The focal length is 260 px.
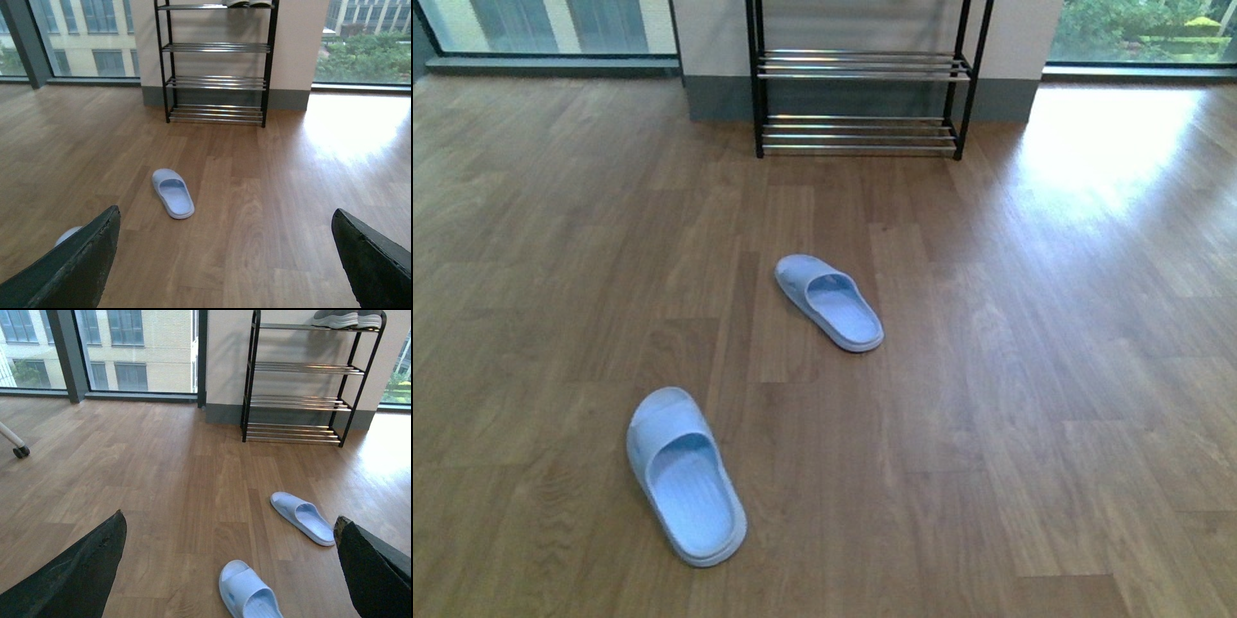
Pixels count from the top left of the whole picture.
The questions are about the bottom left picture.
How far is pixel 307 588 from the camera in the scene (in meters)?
0.629

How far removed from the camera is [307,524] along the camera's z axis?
0.781m

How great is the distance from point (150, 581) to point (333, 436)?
114.4cm

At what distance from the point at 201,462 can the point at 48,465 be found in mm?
646

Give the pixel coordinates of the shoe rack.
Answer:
(298, 368)

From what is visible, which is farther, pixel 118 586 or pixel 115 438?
pixel 115 438

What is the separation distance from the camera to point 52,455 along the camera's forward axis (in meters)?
1.153

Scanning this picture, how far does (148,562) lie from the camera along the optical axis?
2.230 ft

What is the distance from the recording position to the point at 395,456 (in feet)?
3.853

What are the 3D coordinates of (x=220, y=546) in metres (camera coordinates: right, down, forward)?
(0.044, 0.226, 0.729)

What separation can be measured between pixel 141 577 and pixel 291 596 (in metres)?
0.370

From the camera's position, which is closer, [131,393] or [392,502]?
[392,502]

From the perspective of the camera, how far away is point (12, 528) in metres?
0.769

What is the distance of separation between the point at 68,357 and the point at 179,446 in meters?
1.107

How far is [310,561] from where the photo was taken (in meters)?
0.696

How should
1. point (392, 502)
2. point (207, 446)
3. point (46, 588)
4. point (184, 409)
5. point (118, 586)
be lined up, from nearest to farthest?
point (46, 588) < point (118, 586) < point (392, 502) < point (207, 446) < point (184, 409)

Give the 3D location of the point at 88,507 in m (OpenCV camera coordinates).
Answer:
(-0.395, 0.134, 0.861)

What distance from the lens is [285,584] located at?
63.8cm
